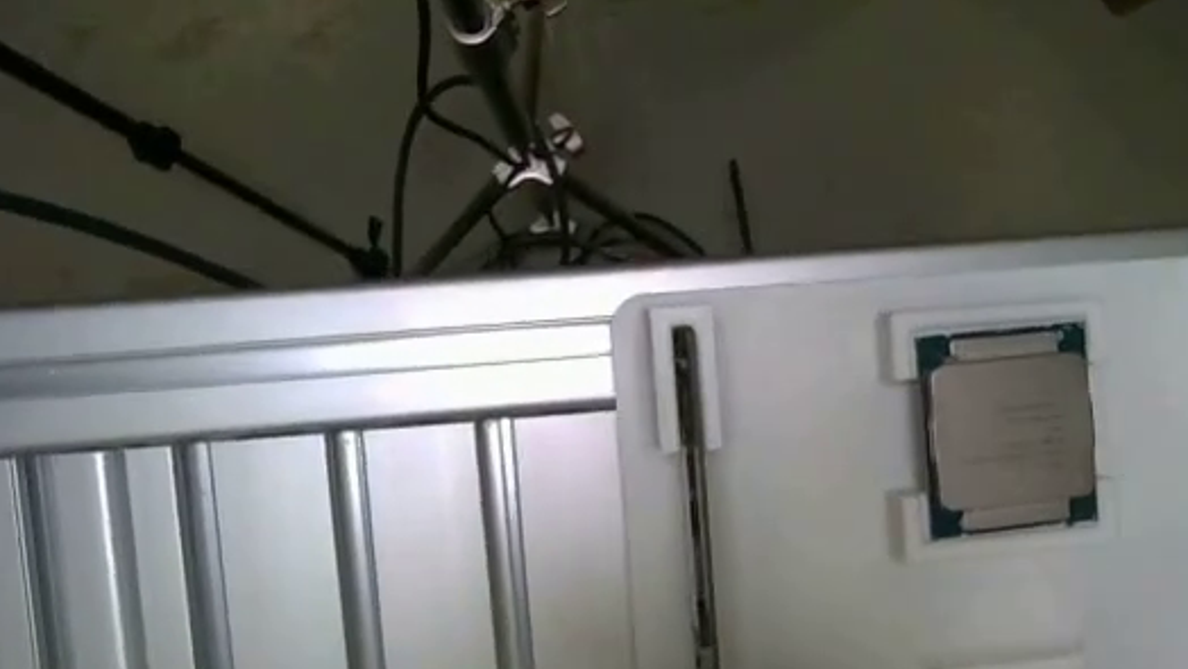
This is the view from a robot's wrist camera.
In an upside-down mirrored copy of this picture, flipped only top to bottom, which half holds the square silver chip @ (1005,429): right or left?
right
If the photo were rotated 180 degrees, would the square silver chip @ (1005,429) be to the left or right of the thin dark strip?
left
